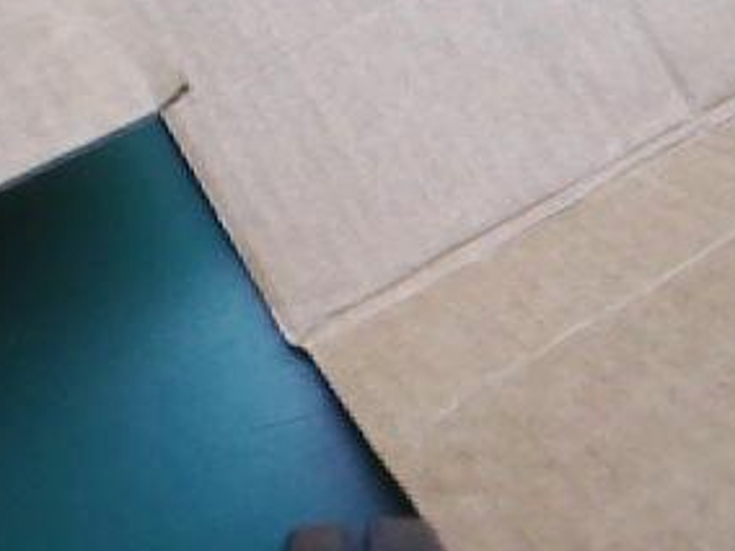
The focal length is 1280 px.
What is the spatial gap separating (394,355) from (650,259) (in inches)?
1.72

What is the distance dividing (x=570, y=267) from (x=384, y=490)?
4.6cm

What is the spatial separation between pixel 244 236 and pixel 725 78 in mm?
84

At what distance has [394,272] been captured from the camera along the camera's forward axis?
20.7 centimetres

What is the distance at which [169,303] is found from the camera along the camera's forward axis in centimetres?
20.6

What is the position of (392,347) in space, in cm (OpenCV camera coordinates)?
(0.4, 1.2, 20.3)

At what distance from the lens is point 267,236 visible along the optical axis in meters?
0.209

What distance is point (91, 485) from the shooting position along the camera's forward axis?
0.655 feet

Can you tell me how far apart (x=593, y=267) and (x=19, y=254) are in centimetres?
9.3

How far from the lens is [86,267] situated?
0.681 ft

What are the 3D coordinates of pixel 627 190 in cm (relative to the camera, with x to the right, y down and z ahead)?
(4.2, -1.4, 20.9)

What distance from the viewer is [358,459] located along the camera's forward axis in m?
0.199

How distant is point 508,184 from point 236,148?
4.6cm

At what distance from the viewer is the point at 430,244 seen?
20.8 cm

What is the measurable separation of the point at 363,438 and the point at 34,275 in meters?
0.060

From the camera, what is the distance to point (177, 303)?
206mm

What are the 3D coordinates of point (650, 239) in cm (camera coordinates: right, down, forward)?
(4.5, -0.6, 20.6)

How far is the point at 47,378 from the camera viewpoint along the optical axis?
0.668 feet
